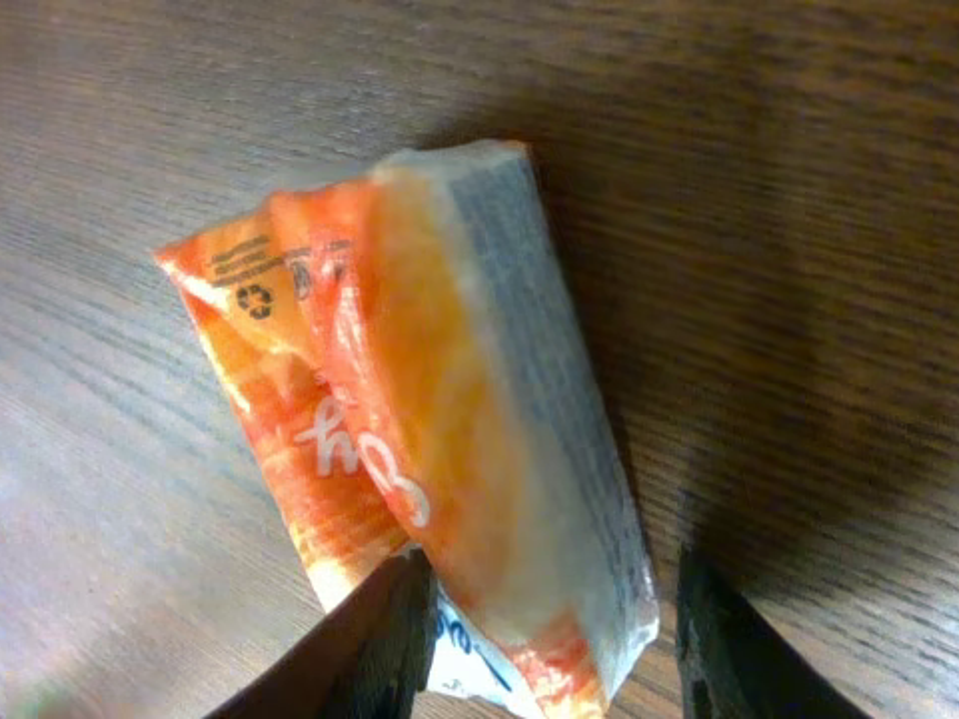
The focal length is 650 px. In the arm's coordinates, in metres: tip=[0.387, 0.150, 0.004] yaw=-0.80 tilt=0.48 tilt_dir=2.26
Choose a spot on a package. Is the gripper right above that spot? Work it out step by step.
Package: pixel (444, 348)
Going straight down, the gripper lands at: (542, 596)
Gap right in the image ≈ -0.004 m
Gap up in the image ≈ 0.043 m
Image right, in the arm's axes = (cos(yaw), sin(yaw)) = (cos(-0.80), sin(-0.80)) = (0.697, -0.717)
Image up, in the arm's axes = (-sin(yaw), cos(yaw)) = (0.717, 0.697)
Move = gap right × image right + gap up × image up = -0.004 × (0.697, -0.717) + 0.043 × (0.717, 0.697) = (0.028, 0.033) m
Goal = tip + move = (0.387, 0.150) + (0.028, 0.033) = (0.415, 0.183) m
Length of the move = √(0.028² + 0.033²) = 0.043 m
Lined up (within 0.02 m)? 0.043 ≥ 0.02, so no
